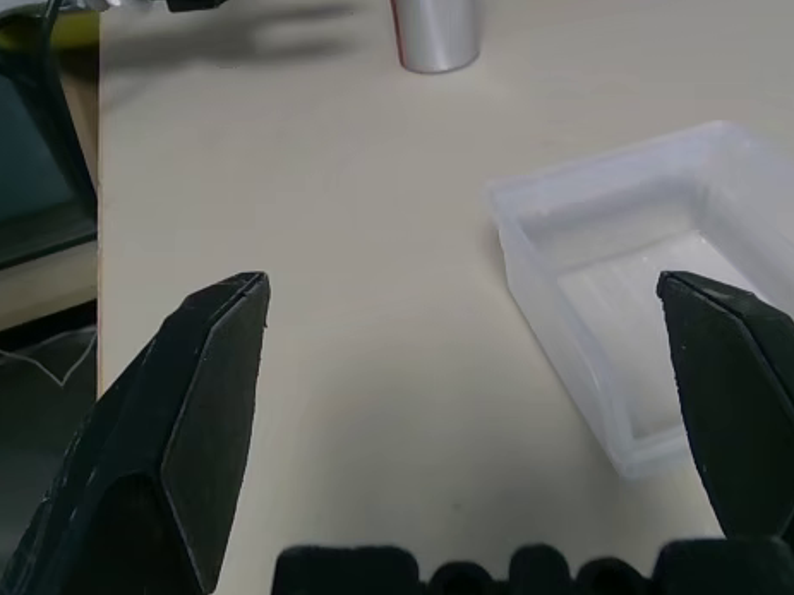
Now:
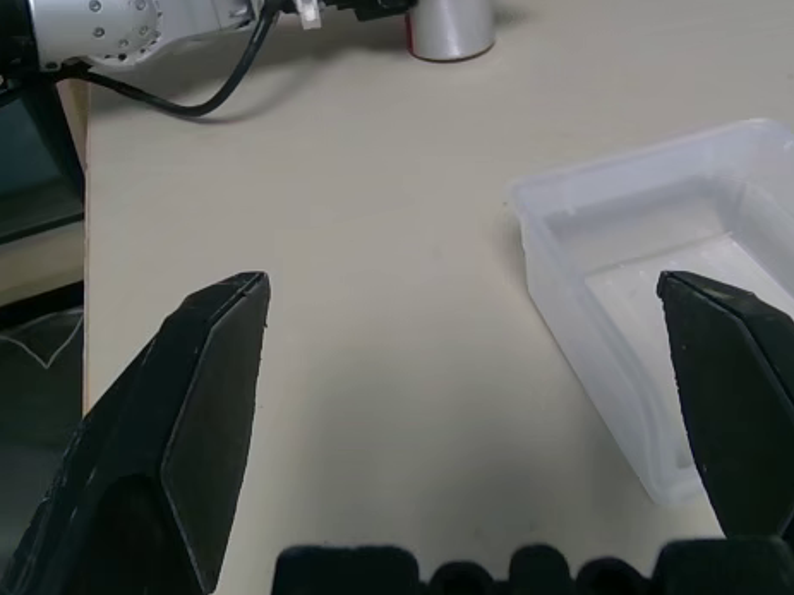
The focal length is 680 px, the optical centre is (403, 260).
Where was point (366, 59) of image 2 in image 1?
[358, 75]
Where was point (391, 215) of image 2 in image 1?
[382, 223]
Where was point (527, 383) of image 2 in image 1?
[508, 375]
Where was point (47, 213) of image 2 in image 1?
[60, 234]
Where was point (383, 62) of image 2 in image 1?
[374, 78]
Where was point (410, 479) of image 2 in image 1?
[400, 465]
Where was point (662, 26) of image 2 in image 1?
[640, 34]
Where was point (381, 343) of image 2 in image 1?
[373, 343]
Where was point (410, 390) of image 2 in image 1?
[400, 385]
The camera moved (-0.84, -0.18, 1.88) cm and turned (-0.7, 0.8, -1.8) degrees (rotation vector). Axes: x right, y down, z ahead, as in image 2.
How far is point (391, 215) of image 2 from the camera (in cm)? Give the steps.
Same point in image 1: (382, 223)
Lens distortion: small
Without the rotation = (382, 223) rotated by (0.7, -0.8, 1.8) degrees = (374, 214)
Shift in x = 374 - 391 = -17 px
Pixels from centre = 374 - 403 = -29 px
Depth = (focal length * move right - pixels from centre * move ahead) / shift = (680 * (-0.84) - (-29) * 1.88) / (-17) = (-571.2 - (-54.52)) / (-17) = -516.68 / (-17) = 30.4 cm
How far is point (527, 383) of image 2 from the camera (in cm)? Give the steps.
Same point in image 1: (508, 375)
Lens distortion: small
Without the rotation = (508, 375) rotated by (0.7, -0.8, 1.8) degrees = (495, 369)
Shift in x = 495 - 527 = -32 px
Pixels from centre = 495 - 403 = 92 px
Depth = (focal length * move right - pixels from centre * move ahead) / shift = (680 * (-0.84) - 92 * 1.88) / (-32) = (-571.2 - 172.96) / (-32) = -744.16 / (-32) = 23.3 cm
